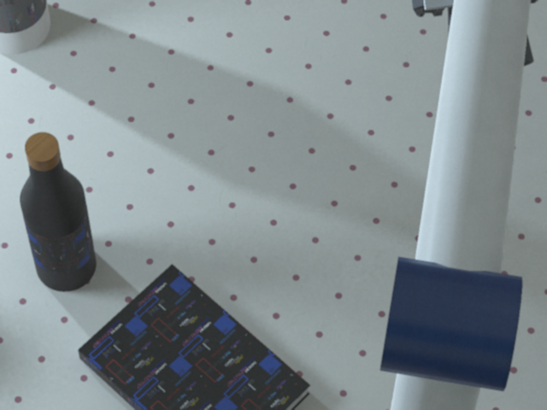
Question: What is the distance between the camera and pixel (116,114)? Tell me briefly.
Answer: It's 1.84 meters away.

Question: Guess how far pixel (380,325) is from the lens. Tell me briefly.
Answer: Around 1.73 meters.

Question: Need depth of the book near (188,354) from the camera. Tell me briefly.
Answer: Depth: 1.69 meters.

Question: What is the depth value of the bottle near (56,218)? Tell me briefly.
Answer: 1.62 meters.

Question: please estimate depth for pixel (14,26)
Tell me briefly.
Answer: 1.83 meters, roughly.

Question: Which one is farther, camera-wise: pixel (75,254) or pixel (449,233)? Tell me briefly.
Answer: Pixel (75,254) is deeper.

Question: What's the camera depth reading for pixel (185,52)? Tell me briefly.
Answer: 1.88 meters, roughly.

